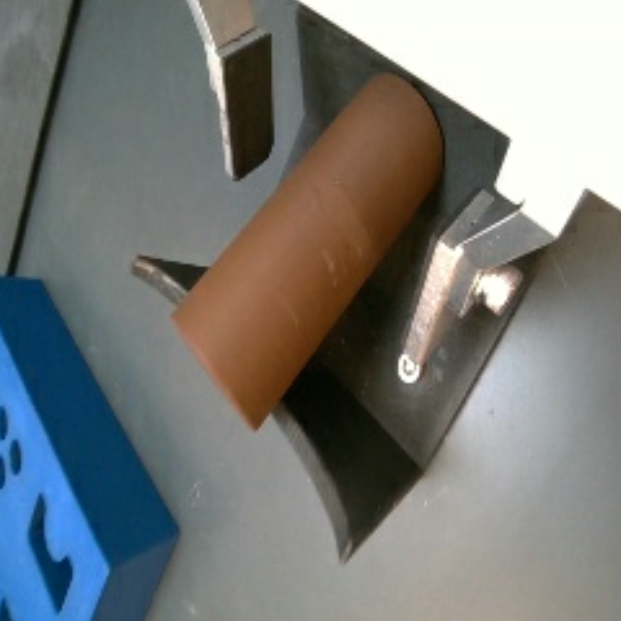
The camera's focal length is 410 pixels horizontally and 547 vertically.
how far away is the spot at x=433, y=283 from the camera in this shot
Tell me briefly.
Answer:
Close to 11.8 cm.
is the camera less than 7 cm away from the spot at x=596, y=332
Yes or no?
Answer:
no
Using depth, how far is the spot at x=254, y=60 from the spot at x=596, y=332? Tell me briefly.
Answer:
The distance is about 14.1 cm.
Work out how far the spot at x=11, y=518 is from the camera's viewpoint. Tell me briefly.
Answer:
Roughly 27.2 cm.
